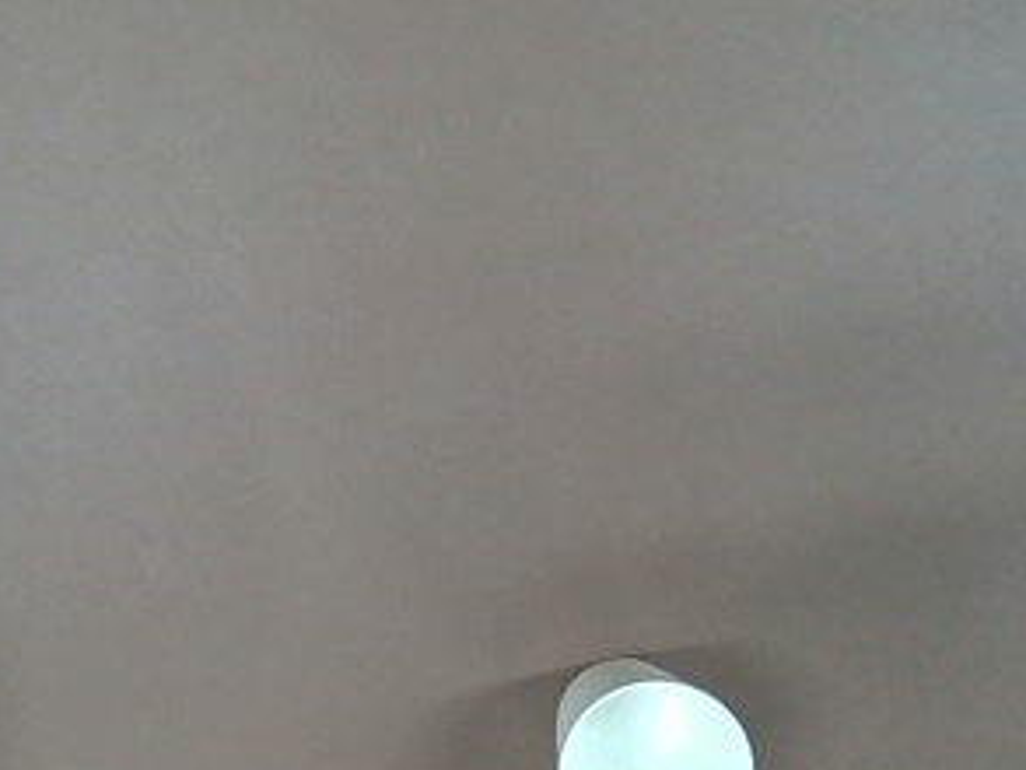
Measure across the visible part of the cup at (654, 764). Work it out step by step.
True span ≈ 7.5 cm
Edge pixels: (558, 764), (754, 764)
Span in pixels = 754 − 558 = 196 px
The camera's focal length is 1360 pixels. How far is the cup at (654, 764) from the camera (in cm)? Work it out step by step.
Distance from the camera = focal length × true span / span in pixels = 1360 × 7.5 / 196 = 52.0 cm
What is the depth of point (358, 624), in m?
0.611
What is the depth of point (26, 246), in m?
0.587
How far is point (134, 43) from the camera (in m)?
0.574
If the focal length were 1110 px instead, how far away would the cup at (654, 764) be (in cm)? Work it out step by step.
Distance from the camera = focal length × true span / span in pixels = 1110 × 7.5 / 196 = 42.5 cm
